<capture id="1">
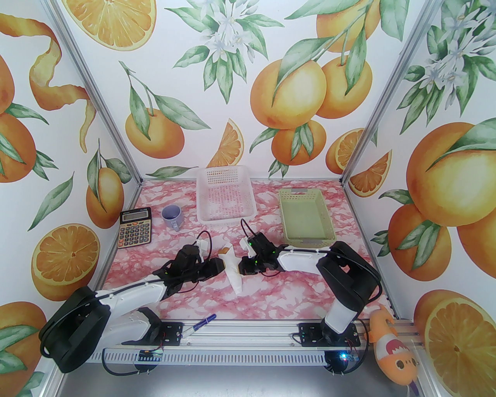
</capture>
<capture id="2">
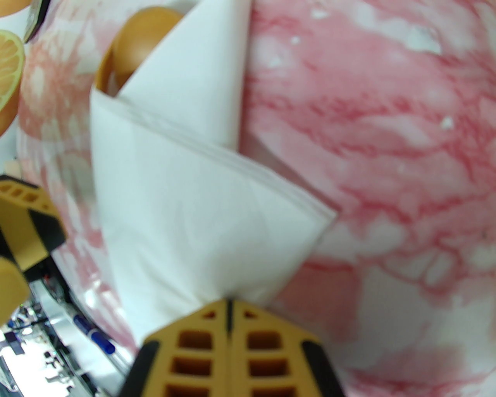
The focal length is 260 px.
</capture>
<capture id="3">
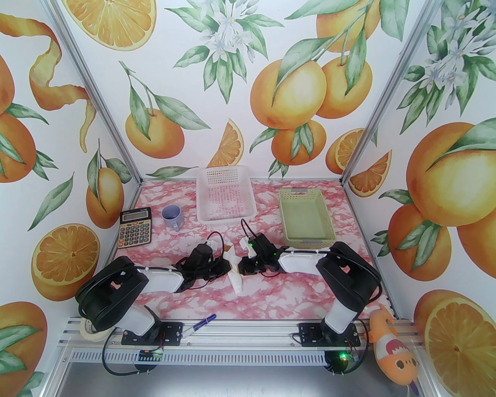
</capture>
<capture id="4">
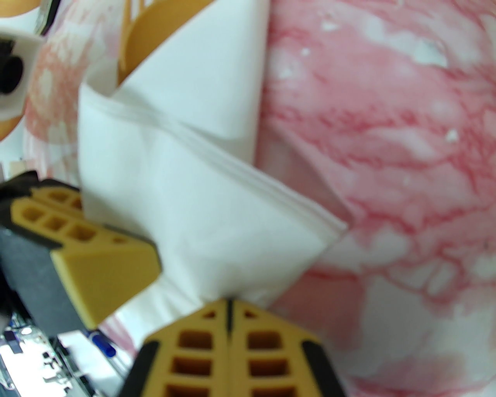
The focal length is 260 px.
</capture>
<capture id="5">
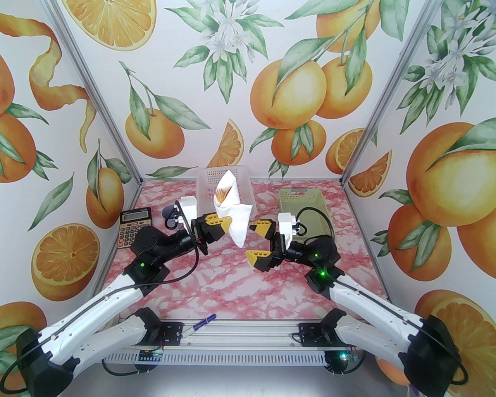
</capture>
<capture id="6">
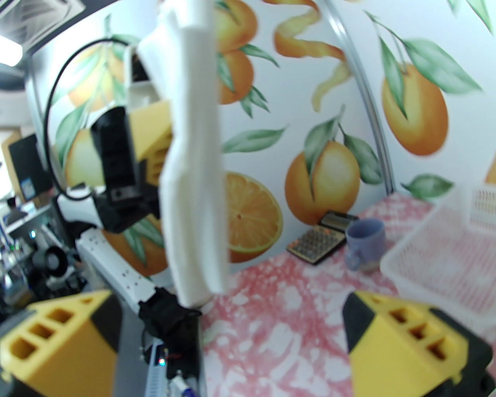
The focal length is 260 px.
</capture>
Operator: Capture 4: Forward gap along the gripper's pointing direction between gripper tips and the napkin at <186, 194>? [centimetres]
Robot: 1.2 centimeters
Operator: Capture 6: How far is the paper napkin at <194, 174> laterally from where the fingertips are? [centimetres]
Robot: left by 1.9 centimeters
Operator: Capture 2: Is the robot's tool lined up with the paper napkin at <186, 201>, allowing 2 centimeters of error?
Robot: no
